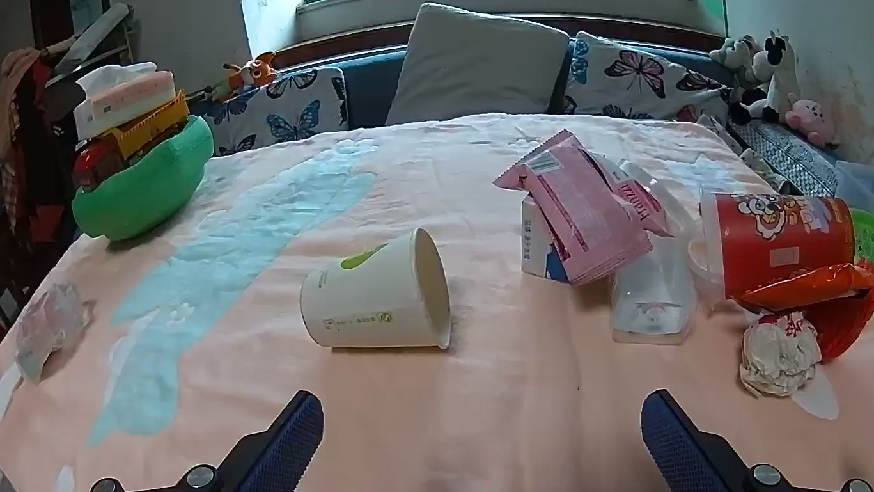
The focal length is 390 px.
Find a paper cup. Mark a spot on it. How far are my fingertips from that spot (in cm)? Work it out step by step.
Where the fingertips would meet: pixel (477, 386), depth ≈ 13.1 cm
Paper cup: pixel (385, 296), depth ≈ 21.4 cm
Ahead = object depth − fingertip depth = 21.4 − 13.1 = 8.3 cm
Right of the fingertips ≈ -5.1 cm
Down from the fingertips ≈ -2.8 cm
Total distance = √(ahead² + right² + down²) = √(8.3² + (-5.1)² + (-2.8)²) = 10.1 cm
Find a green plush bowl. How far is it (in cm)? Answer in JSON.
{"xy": [151, 189], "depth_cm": 36.7}
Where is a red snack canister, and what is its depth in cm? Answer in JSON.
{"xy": [761, 238], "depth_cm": 19.9}
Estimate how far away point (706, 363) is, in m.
0.221
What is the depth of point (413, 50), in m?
1.072
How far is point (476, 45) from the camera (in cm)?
104.5
